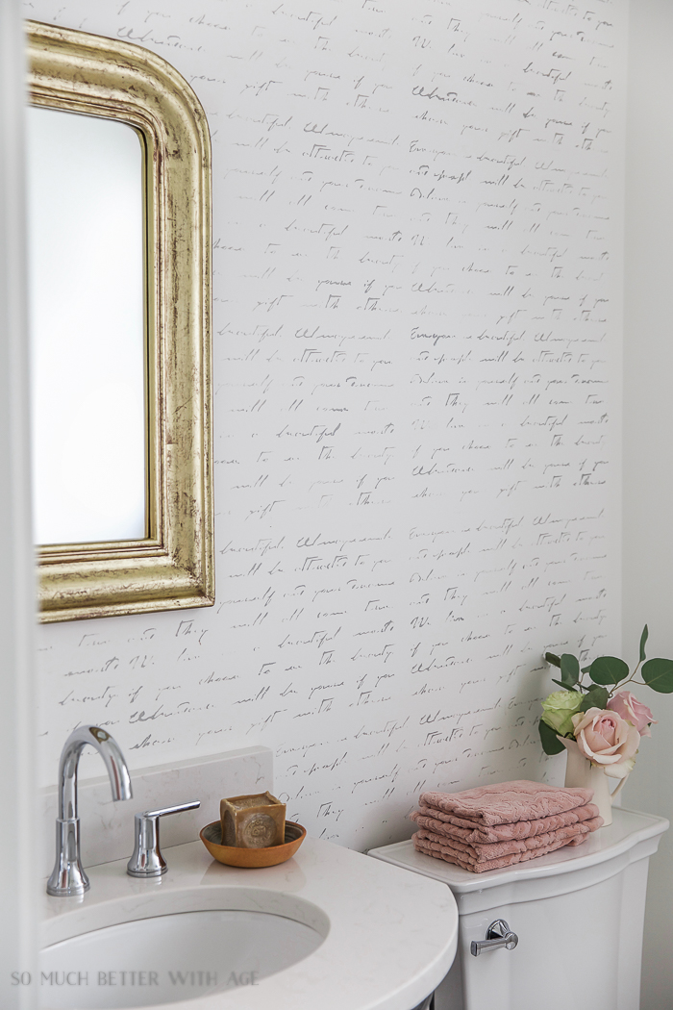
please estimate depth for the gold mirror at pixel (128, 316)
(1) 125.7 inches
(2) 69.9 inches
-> 2
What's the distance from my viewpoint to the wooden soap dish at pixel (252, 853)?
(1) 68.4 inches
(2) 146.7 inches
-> 1
